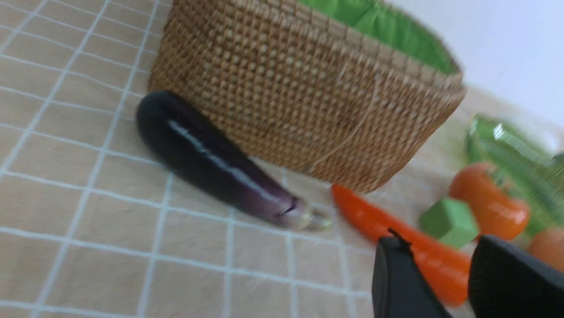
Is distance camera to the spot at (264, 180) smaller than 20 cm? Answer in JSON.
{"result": false}

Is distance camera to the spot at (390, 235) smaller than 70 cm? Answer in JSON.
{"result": true}

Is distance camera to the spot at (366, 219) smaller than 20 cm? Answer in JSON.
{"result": false}

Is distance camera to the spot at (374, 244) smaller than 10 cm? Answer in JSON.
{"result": false}

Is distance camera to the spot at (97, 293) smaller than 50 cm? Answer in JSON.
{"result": true}

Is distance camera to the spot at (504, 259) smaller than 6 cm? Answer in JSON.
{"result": false}

